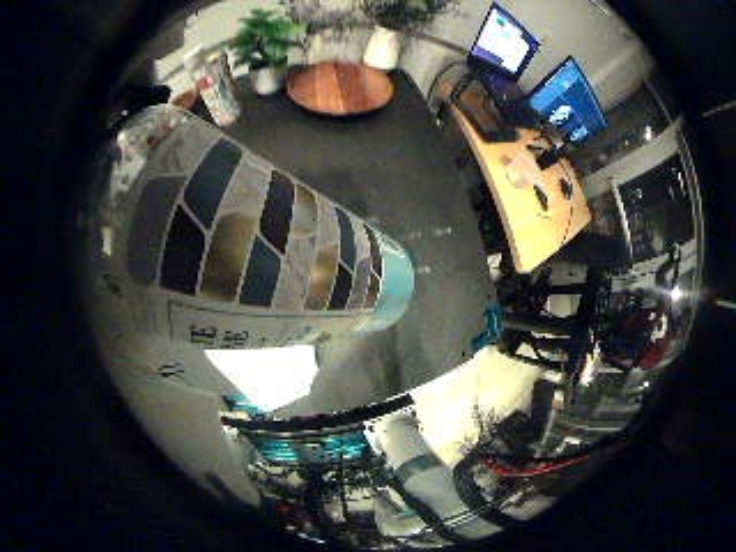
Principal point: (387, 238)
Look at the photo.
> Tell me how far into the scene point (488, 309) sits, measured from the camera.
33.7 centimetres
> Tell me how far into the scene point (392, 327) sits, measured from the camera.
26.5 centimetres
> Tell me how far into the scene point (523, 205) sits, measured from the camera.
46.8 centimetres
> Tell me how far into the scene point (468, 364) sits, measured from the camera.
107.5 centimetres
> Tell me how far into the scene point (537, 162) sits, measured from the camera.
60.9 centimetres
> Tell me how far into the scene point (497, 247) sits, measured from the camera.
88.1 centimetres
